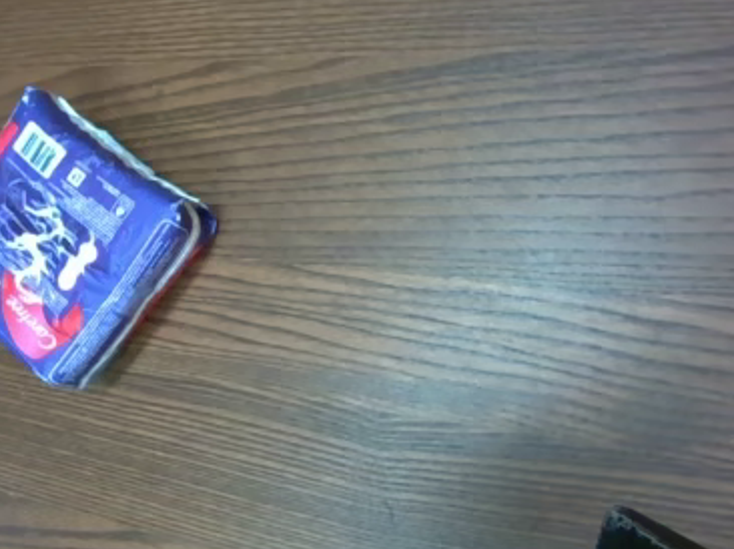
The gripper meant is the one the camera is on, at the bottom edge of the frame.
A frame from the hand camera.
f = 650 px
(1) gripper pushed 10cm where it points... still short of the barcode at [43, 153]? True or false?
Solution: True
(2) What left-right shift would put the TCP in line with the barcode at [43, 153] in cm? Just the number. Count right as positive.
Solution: -12.9
